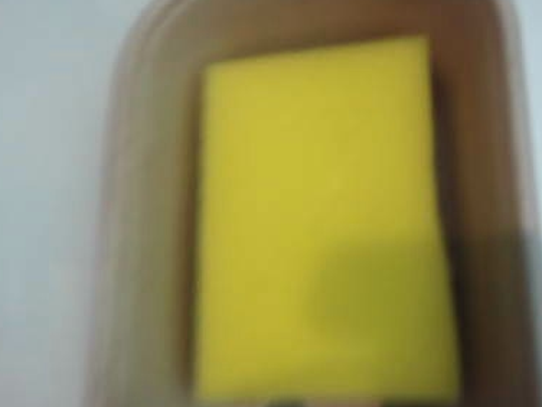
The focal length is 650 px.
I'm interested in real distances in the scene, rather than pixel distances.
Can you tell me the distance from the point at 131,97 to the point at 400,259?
0.305 feet

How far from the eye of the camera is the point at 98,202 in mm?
245

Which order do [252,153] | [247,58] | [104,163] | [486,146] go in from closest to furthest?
[486,146] < [252,153] < [247,58] < [104,163]

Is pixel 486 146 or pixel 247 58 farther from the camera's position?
pixel 247 58

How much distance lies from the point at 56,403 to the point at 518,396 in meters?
0.15

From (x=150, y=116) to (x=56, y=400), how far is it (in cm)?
10.5

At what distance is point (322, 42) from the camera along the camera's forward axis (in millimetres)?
226

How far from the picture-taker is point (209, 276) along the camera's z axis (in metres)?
0.19

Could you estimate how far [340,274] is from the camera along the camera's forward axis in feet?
0.60

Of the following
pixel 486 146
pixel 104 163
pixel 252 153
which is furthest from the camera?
pixel 104 163

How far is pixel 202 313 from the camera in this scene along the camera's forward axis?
189mm

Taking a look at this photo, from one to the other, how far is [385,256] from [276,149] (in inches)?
1.84

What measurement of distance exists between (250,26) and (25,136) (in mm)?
108

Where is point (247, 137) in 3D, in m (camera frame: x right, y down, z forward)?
(-0.007, -0.020, 0.203)

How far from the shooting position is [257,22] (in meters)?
0.22

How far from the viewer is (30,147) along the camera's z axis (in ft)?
0.85

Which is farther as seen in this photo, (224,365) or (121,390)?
(121,390)

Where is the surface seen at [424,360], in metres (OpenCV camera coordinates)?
(0.040, 0.041, 0.172)

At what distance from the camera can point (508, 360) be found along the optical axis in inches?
6.52

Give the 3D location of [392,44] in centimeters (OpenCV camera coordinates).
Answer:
(3.7, -4.8, 20.2)

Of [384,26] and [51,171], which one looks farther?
[51,171]

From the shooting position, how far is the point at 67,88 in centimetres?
26.6

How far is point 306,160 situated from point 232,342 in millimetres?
58
